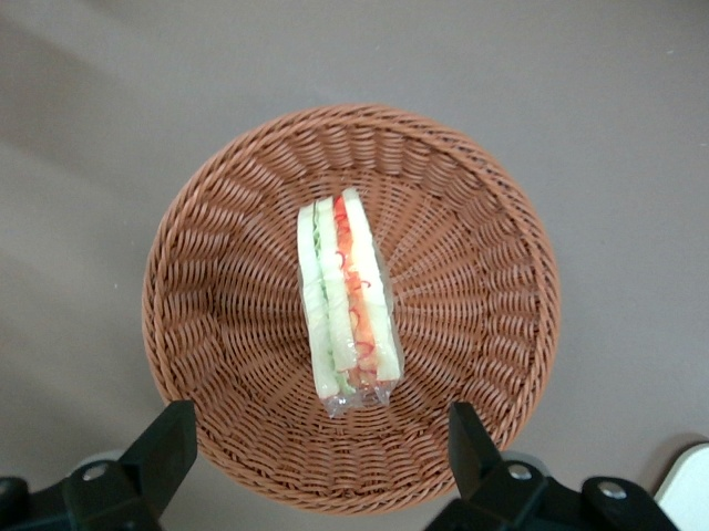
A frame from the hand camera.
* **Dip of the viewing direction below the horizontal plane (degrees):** 86
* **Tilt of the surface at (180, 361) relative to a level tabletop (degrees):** 59
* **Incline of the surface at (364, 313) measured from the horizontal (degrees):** 42
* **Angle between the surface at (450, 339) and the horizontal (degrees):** 4
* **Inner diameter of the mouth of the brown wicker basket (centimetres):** 27.2
